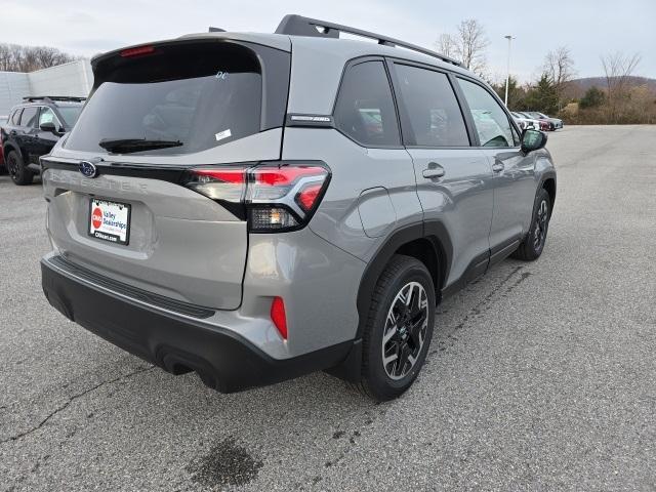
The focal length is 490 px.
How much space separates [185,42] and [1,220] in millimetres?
6833

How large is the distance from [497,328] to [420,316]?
3.32 feet

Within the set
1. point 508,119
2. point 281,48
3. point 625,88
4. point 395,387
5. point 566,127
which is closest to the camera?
point 281,48

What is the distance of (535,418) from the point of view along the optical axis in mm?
2439

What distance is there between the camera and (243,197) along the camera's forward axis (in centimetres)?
180

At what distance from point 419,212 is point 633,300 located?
100.0 inches

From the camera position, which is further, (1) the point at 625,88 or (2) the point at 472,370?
(1) the point at 625,88

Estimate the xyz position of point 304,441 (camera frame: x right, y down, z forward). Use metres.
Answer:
(-0.11, 0.91, 2.31)

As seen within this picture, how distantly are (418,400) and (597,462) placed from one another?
2.77 feet

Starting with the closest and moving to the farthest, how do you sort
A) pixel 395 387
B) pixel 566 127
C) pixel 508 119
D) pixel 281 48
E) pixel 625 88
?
1. pixel 281 48
2. pixel 395 387
3. pixel 508 119
4. pixel 566 127
5. pixel 625 88

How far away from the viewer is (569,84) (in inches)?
2562

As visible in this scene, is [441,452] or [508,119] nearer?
[441,452]

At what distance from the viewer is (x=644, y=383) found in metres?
2.73

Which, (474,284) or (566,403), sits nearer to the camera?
(566,403)

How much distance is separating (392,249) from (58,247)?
1.76 meters

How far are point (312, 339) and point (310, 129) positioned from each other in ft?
2.78

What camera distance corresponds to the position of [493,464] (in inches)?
83.8

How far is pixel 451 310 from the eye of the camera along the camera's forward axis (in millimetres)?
3779

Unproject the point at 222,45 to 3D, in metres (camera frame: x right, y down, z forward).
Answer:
(-0.43, -0.82, 2.02)

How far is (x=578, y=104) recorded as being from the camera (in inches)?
2389

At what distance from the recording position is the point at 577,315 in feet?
12.1

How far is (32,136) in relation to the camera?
10.4 metres

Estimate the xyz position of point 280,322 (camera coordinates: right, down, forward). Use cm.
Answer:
(-18, 29, 189)
